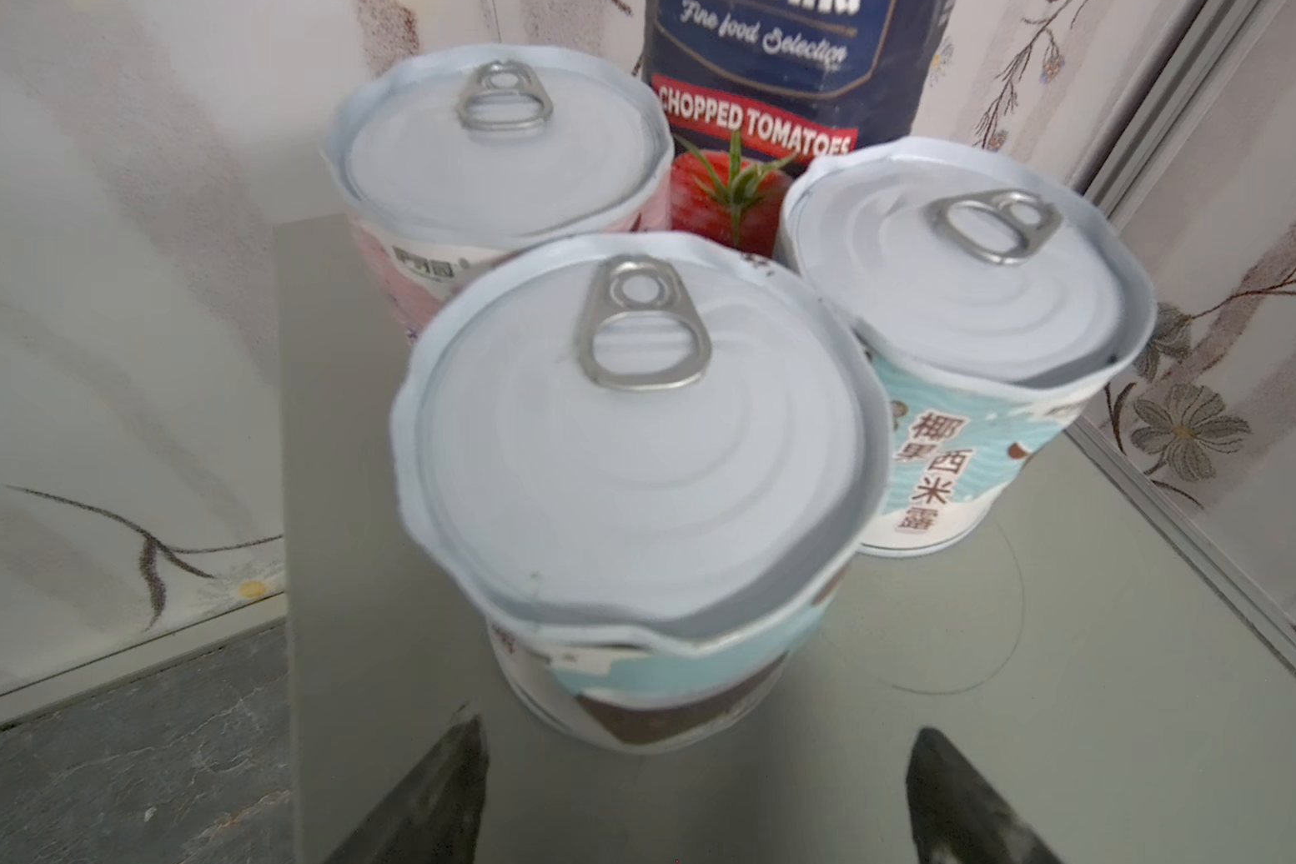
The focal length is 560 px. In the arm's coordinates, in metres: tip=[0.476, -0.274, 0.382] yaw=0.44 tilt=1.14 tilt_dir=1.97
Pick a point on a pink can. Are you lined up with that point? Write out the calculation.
Pink can: at (497, 161)
Spot straight below the gripper: (692, 752)
Offset right in the picture ≈ -0.045 m
Offset up in the picture ≈ 0.099 m
Picture right, in the arm's axes = (cos(yaw), sin(yaw)) = (cos(0.44), sin(0.44)) = (0.905, 0.426)
Picture up, in the arm's axes = (-sin(yaw), cos(yaw)) = (-0.426, 0.905)
Move = offset right × picture right + offset up × picture up = -0.045 × (0.905, 0.426) + 0.099 × (-0.426, 0.905) = (-0.083, 0.070) m
New position = tip + move = (0.476, -0.274) + (-0.083, 0.070) = (0.393, -0.204) m
Length of the move = √((-0.083)² + 0.070²) = 0.109 m
Lined up (within 0.02 m)? 0.109 ≥ 0.02, so no
